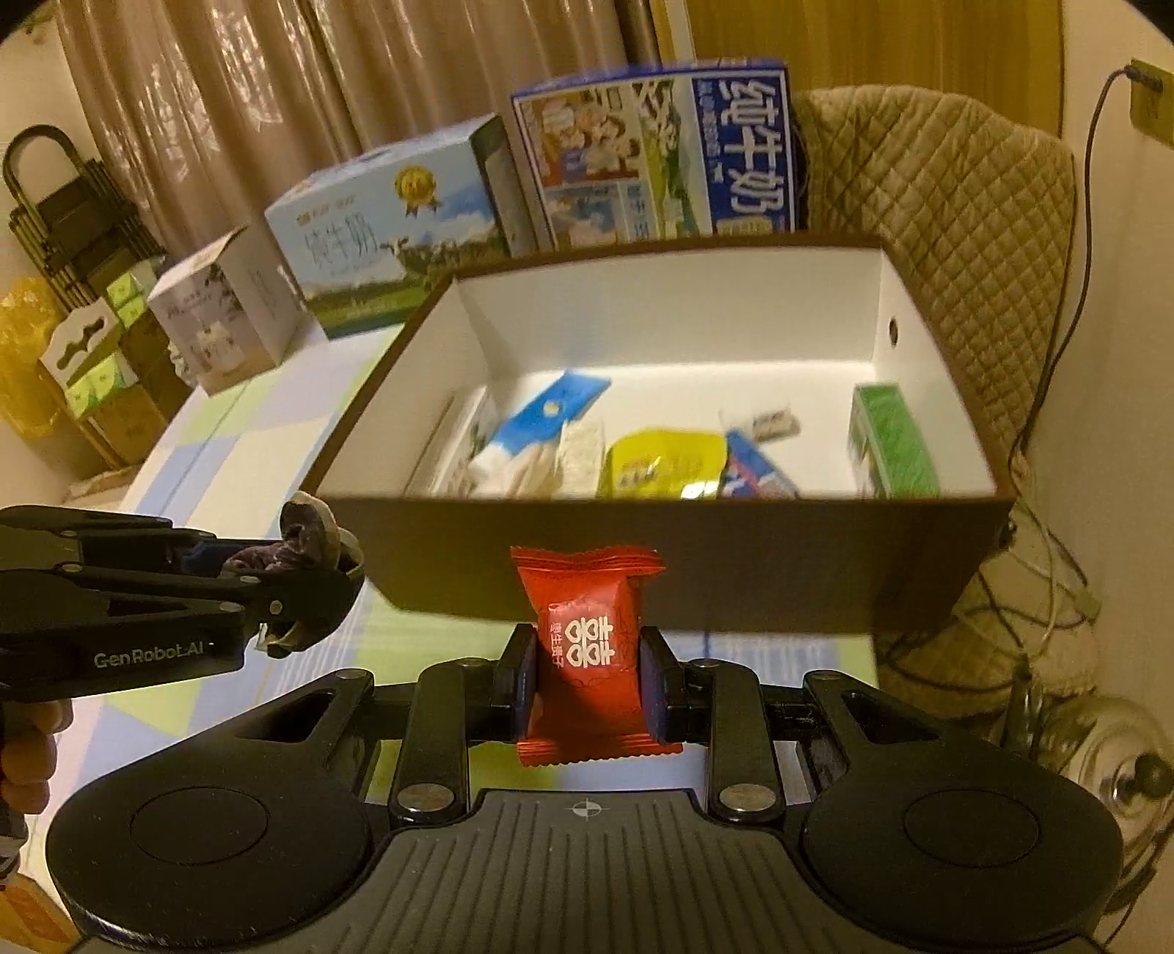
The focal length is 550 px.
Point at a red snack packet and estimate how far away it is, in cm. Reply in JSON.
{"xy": [588, 713], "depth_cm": 12.7}
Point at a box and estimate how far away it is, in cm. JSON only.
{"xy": [368, 233], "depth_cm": 52.0}
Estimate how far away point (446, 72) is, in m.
1.067
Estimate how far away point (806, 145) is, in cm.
44.3
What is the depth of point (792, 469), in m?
0.354
